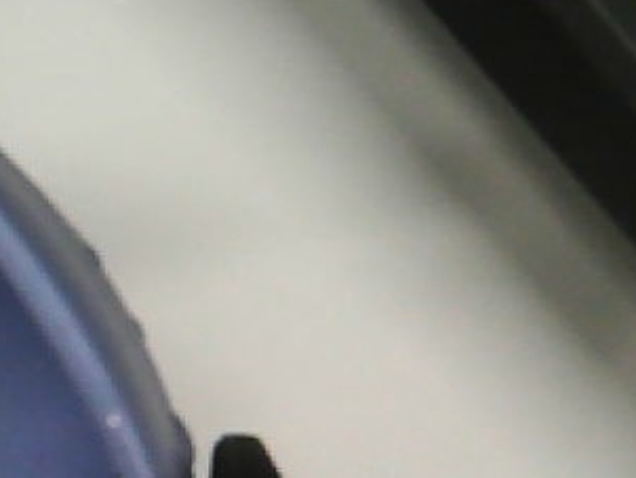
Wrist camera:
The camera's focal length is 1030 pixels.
i need the depth for the spot at pixel column 613, row 447
(Unit: inches) Roughly is fine. Don't use digits.
twelve inches
How far do you reckon the spot at pixel column 262, row 32 is from the spot at pixel column 613, row 447 in inches? Roughly is fine. Don't use digits.
six inches
How far is the spot at pixel column 338, row 74 from me, looking through this camera in inches? Roughly is fine. Don't use digits.
eleven inches
What's the depth to the spot at pixel column 262, row 32 in inches? Roughly is fine. Don't use digits.
eleven inches
the camera and the spot at pixel column 121, row 224 more than 5.9 inches apart? Reply YES or NO.
YES
Figure out whether the spot at pixel column 325, row 312 or the spot at pixel column 228, row 441 is nearer the camera.
the spot at pixel column 228, row 441
Depth to the spot at pixel column 201, row 470, please. (Unit: inches) Roughly is fine. Don't use digits.
four inches
Between the spot at pixel column 338, row 74 and the spot at pixel column 201, row 470, how far is it in inches? Roughly is fine. Don't use digits.
eight inches
